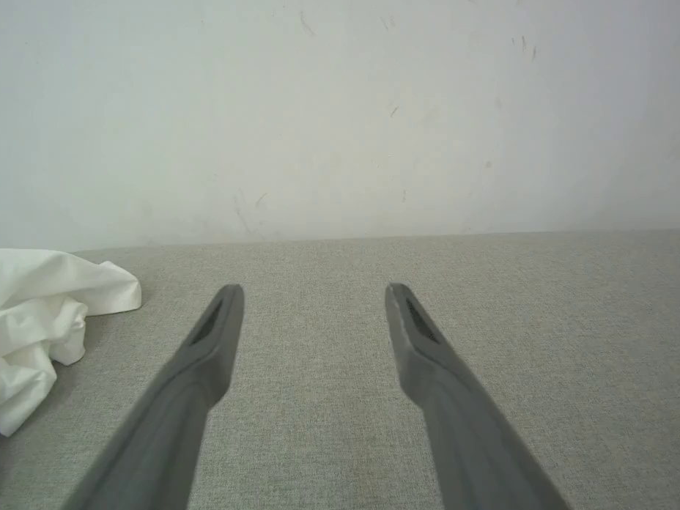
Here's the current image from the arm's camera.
Is the spot at (632, 424) located more distant from the camera compared to the spot at (202, 190)?
no

Is the spot at (78, 166) located more distant from the camera compared to the spot at (222, 250)?
yes

Is the spot at (294, 39) located more distant from the camera compared to the spot at (69, 430)?
yes

How far back from the lens is the spot at (557, 72)?
approximately 0.487 m

What's the spatial distance between the spot at (294, 39) and the spot at (78, 166)?
approximately 0.368 m

